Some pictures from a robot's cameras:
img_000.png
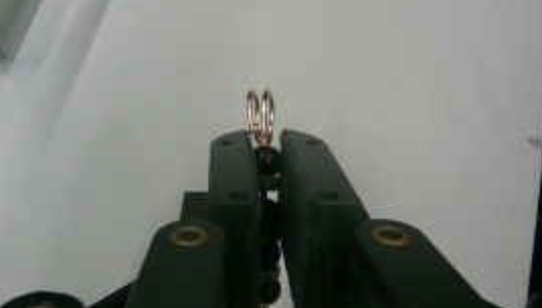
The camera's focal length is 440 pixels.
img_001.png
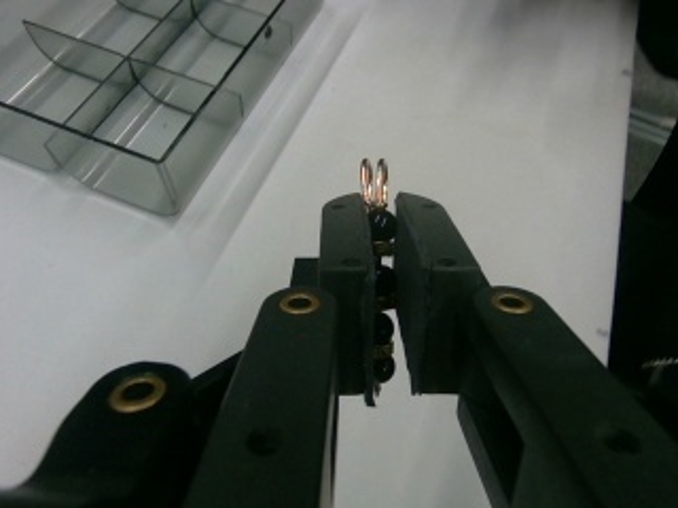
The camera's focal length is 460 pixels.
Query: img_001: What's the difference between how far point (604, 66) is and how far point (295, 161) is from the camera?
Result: It's 5.4 cm farther away.
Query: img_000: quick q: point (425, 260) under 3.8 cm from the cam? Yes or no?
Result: No.
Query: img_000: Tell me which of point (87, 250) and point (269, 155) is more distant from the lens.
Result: I think point (87, 250).
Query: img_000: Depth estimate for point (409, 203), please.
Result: Around 15.8 cm.
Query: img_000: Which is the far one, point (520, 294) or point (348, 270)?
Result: Point (520, 294) is deeper.
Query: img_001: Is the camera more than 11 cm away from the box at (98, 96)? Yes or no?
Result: Yes.
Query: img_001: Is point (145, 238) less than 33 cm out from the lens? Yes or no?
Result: Yes.
